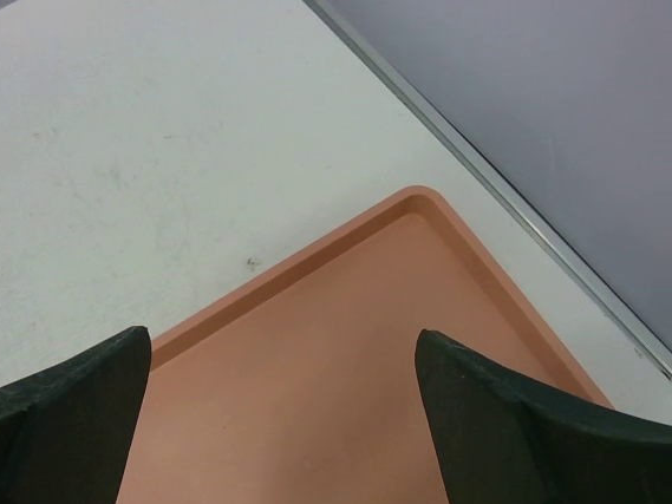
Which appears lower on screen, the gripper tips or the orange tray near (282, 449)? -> The orange tray near (282, 449).
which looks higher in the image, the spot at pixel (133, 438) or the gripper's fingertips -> The gripper's fingertips.
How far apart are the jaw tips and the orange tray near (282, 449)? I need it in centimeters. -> 16.1 cm.
